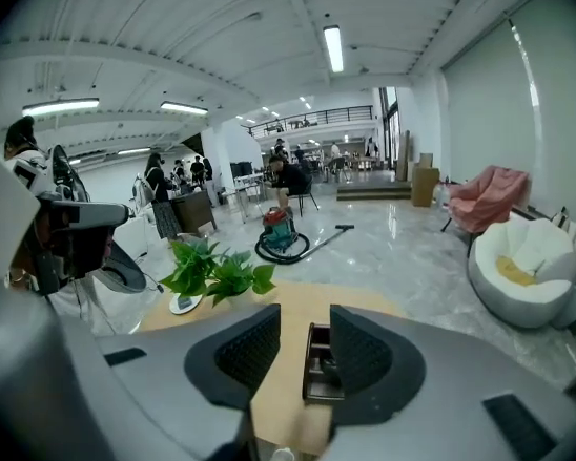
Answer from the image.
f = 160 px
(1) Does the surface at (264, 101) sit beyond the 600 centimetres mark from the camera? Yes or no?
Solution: no
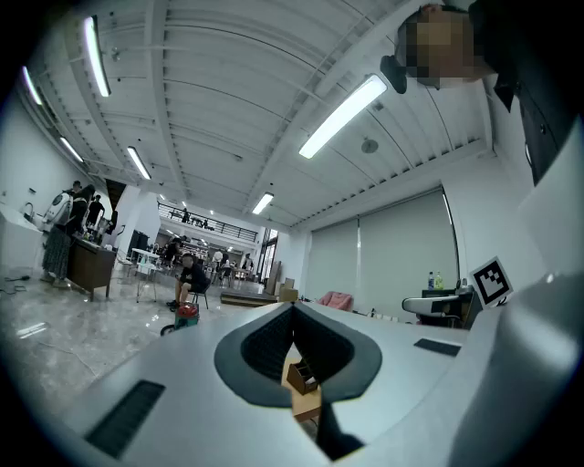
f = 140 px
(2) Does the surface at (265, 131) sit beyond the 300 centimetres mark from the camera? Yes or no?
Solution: no
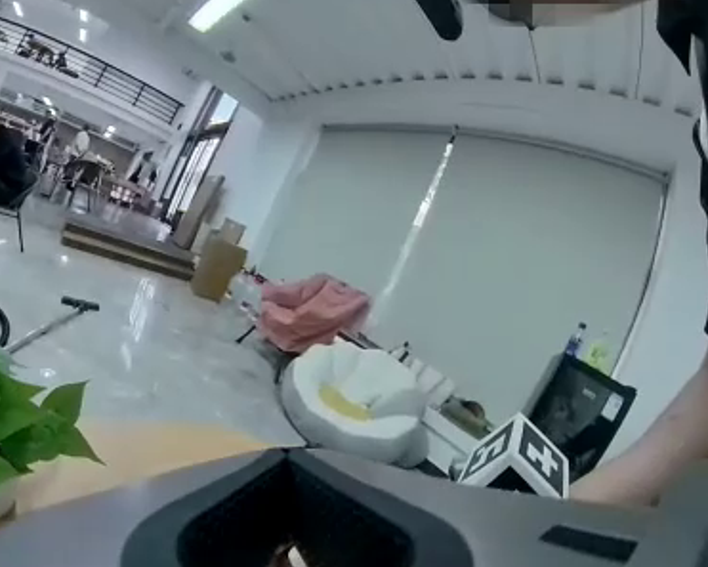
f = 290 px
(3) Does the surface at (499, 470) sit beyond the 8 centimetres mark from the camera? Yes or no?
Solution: yes
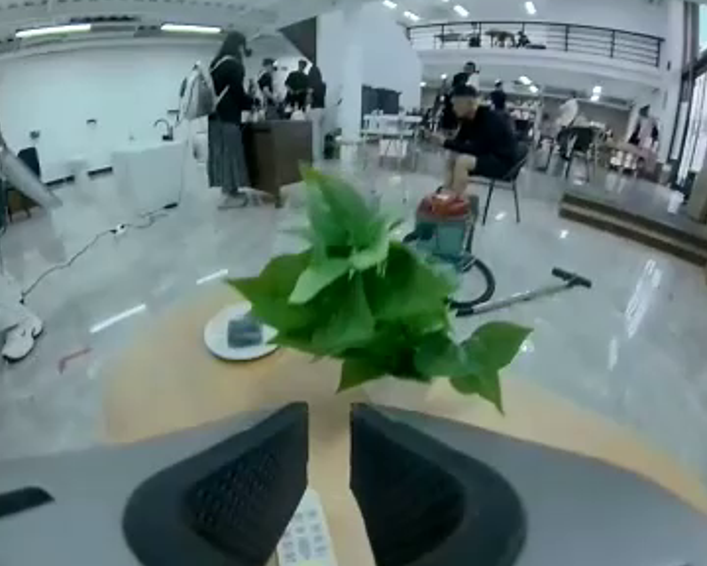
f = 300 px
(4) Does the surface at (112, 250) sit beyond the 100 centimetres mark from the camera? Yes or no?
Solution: yes
